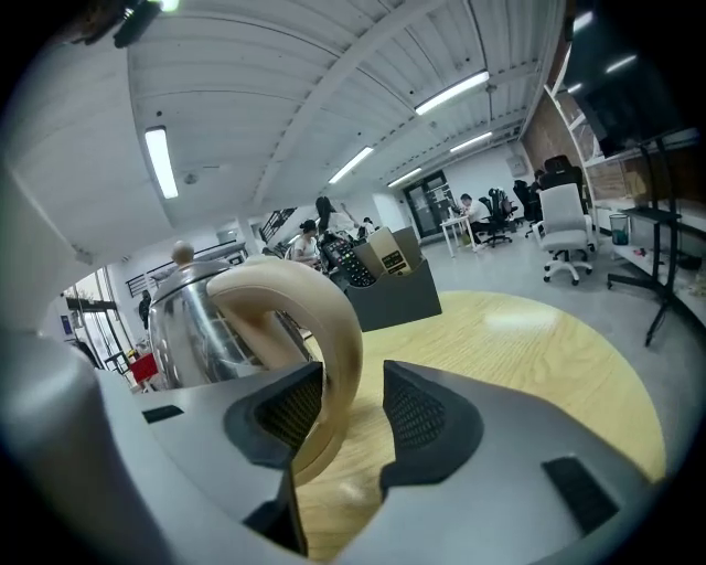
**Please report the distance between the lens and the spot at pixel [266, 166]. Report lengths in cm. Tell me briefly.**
The depth of the spot at pixel [266, 166] is 250.7cm.

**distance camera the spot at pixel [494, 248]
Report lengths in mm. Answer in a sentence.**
Looking through the camera, the spot at pixel [494, 248] is about 2694mm away.

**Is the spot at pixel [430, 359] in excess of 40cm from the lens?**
Nope.

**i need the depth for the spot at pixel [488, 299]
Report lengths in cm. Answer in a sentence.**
The camera is separated from the spot at pixel [488, 299] by 24.7cm.

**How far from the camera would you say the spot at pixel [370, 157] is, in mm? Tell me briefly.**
The spot at pixel [370, 157] sits 3548mm from the camera.

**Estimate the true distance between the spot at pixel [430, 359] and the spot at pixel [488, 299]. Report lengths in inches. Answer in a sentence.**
A string stretched from the spot at pixel [430, 359] to the spot at pixel [488, 299] would measure 6.5in.

